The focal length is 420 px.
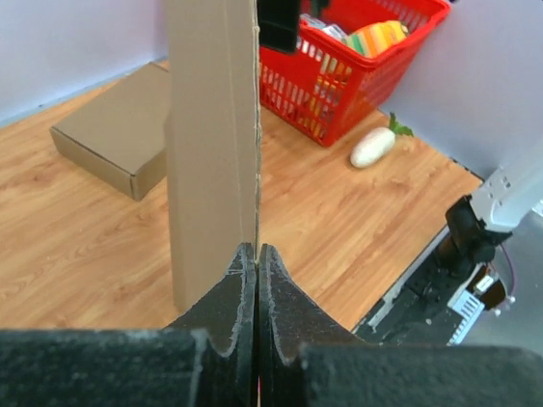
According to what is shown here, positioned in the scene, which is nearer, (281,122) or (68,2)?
(68,2)

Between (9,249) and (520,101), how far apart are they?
948 mm

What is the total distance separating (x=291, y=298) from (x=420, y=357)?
0.063 m

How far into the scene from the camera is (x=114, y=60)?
899mm

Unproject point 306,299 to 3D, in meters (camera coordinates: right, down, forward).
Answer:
(0.008, 0.022, 0.095)

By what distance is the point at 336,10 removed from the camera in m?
0.968

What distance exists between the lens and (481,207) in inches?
24.03

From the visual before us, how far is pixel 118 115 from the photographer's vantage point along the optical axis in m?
0.748

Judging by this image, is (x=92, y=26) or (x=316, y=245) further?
(x=92, y=26)

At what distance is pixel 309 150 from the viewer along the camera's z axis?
86.1 cm

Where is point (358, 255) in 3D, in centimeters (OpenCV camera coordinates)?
(14.9, 8.9, 72.5)

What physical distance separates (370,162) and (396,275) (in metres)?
0.239

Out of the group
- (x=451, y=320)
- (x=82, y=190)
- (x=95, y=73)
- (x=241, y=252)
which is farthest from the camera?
(x=95, y=73)

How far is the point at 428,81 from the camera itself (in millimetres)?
922

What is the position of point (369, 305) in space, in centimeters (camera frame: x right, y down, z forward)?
(15.6, 16.2, 66.9)

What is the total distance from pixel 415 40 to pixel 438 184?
0.290 meters

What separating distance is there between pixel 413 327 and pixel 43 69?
0.815 metres

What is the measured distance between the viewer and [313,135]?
0.865 metres

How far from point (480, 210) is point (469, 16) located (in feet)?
1.378

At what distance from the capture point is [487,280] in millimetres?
728

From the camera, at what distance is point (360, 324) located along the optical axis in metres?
0.646

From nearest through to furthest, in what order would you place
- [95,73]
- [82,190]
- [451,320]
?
[451,320], [82,190], [95,73]

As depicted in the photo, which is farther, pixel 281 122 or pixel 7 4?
pixel 281 122
